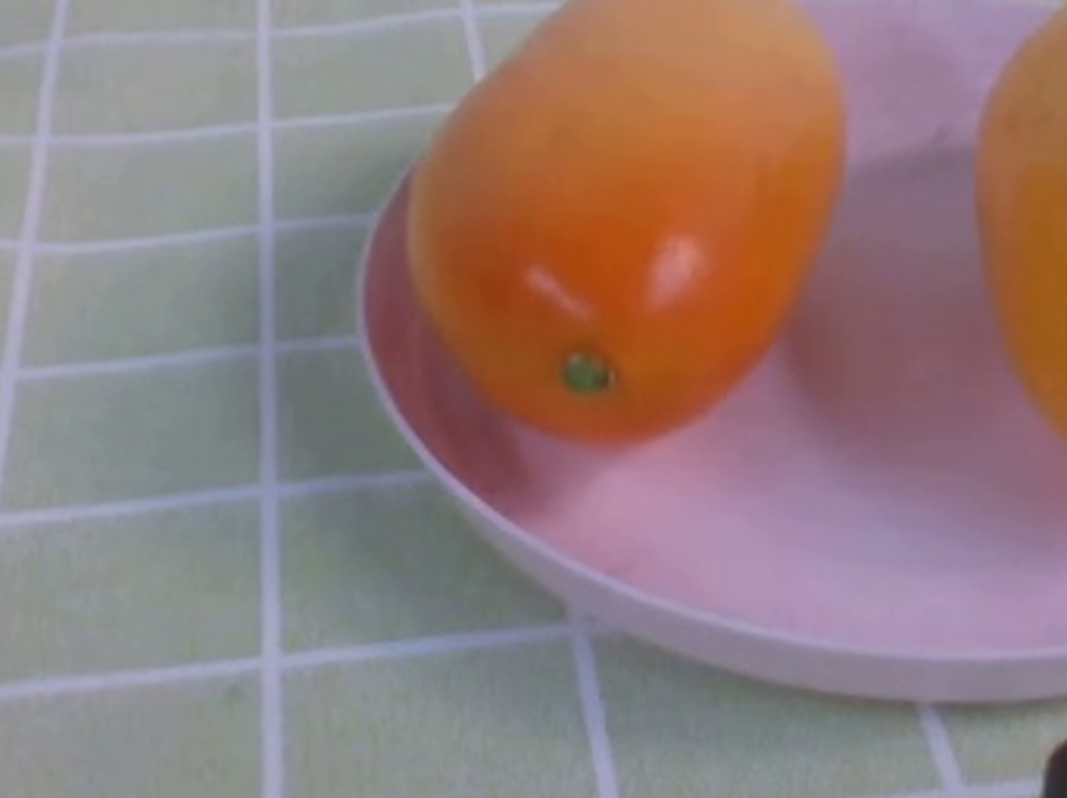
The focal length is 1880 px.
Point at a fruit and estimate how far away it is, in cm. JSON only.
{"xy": [622, 194], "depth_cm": 28.6}
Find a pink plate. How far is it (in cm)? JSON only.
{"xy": [872, 528], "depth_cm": 30.3}
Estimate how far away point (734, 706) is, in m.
0.279
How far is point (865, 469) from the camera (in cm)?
31.3
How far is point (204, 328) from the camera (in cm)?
36.0
